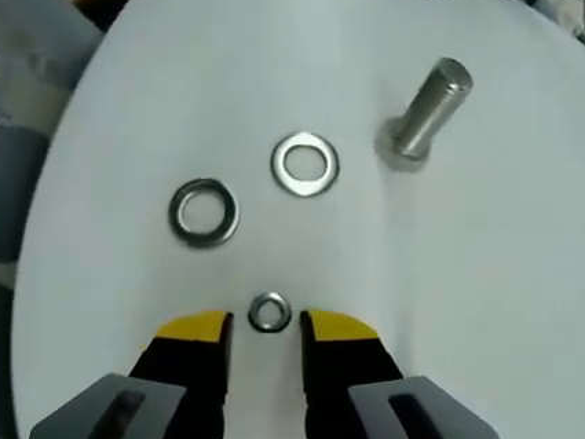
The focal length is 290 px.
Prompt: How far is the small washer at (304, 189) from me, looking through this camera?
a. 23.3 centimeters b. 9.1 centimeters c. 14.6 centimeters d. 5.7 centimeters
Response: c. 14.6 centimeters

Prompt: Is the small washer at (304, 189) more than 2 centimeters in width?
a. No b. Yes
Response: b. Yes

